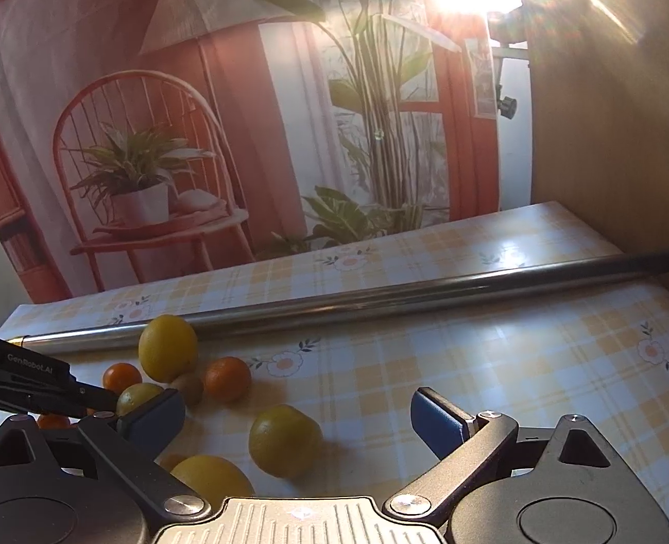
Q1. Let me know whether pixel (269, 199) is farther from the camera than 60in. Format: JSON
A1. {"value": false}

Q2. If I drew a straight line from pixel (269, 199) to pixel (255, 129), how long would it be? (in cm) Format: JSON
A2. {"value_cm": 14.2}

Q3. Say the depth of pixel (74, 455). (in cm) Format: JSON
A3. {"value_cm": 6.7}

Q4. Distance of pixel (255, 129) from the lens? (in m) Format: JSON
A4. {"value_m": 0.657}

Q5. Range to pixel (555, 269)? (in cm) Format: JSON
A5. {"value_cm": 32.3}

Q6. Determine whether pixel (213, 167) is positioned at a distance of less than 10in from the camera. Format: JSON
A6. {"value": false}

